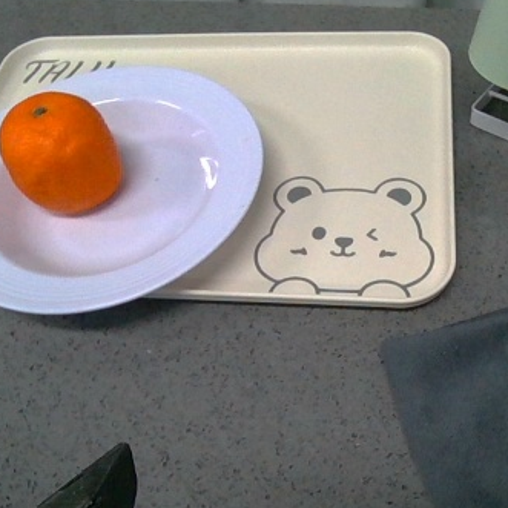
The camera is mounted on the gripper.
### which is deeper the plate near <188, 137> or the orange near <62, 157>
It would be the plate.

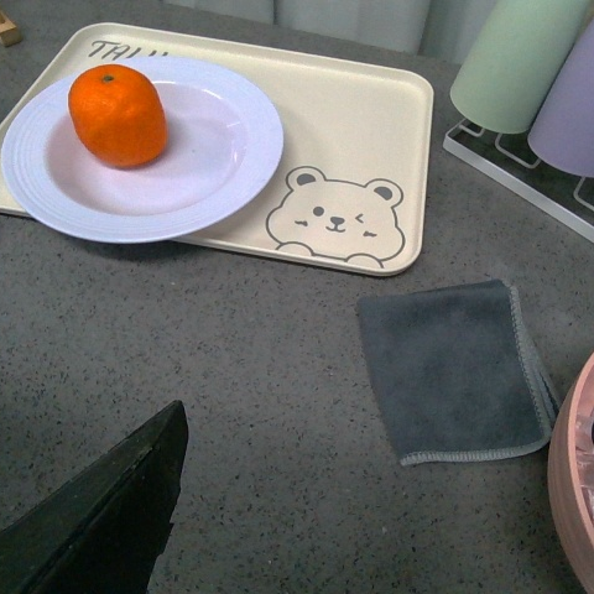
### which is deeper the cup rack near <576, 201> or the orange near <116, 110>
It would be the cup rack.

